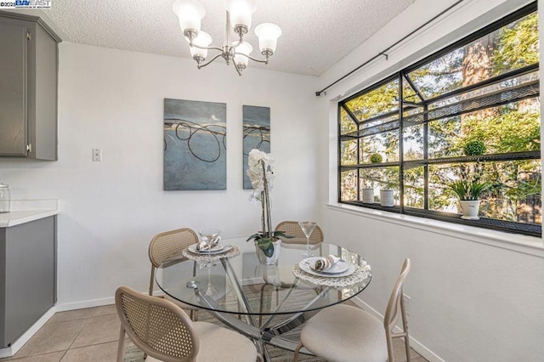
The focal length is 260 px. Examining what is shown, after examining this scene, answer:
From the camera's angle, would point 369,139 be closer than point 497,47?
No

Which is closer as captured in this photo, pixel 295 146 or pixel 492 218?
pixel 492 218

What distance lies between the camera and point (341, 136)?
297cm

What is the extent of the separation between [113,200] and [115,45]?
1.47 m

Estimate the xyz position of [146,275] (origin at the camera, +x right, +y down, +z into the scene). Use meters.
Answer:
(-1.26, 0.95, 2.58)

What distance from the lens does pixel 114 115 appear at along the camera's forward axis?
249 cm

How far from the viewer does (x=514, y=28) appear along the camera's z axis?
4.74ft

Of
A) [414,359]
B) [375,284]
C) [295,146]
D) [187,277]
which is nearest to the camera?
[187,277]

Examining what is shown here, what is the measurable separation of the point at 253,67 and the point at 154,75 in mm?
1043

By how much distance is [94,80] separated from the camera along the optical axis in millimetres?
2438

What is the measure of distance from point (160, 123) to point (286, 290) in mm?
2129

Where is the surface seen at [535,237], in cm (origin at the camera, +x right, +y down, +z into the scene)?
(133, 29, 130)

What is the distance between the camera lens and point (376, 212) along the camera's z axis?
2.25 meters

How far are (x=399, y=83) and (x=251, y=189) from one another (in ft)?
5.79

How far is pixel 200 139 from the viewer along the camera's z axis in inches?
106

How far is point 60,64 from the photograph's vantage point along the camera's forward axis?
7.73 feet

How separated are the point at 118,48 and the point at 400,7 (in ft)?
8.18

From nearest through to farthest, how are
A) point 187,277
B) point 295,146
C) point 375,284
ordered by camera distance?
point 187,277
point 375,284
point 295,146

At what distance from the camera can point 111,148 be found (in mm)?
2486

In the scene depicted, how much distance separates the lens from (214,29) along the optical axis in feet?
7.14

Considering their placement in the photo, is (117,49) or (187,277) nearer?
(187,277)

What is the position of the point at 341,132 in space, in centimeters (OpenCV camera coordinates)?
(81, -57, 300)

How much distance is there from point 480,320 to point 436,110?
1.36 m
